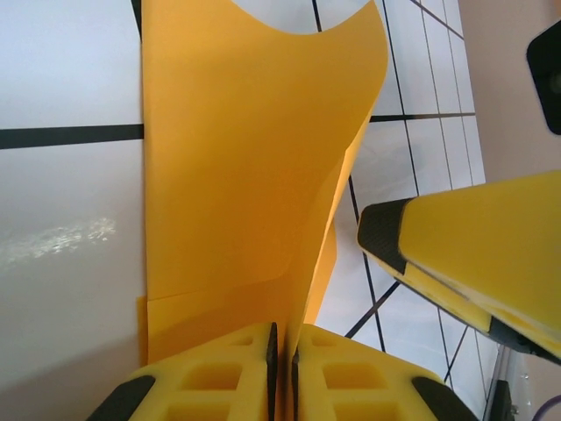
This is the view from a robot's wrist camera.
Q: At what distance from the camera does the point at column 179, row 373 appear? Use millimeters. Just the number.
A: 65
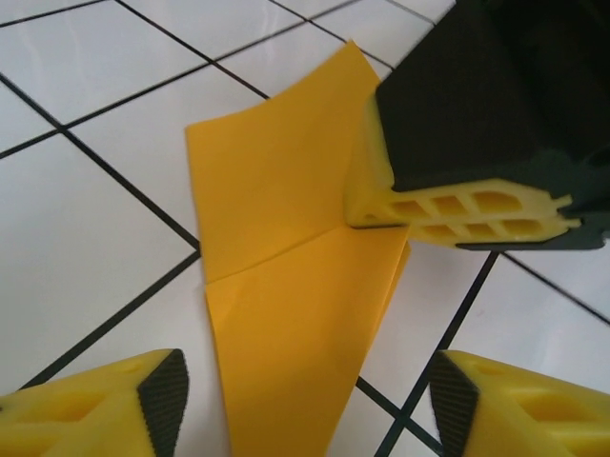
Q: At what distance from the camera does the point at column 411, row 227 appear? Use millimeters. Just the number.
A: 116
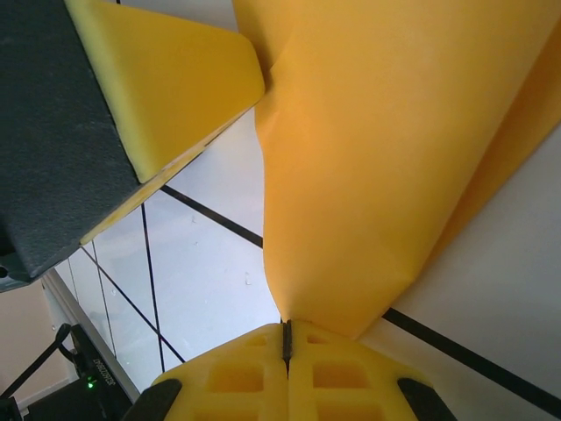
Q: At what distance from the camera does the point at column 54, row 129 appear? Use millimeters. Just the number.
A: 65
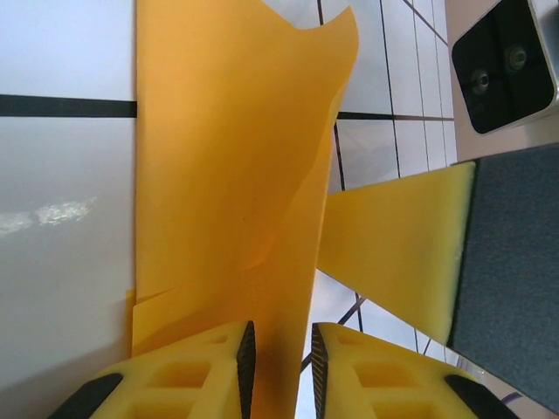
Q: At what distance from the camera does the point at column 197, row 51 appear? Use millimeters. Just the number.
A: 100
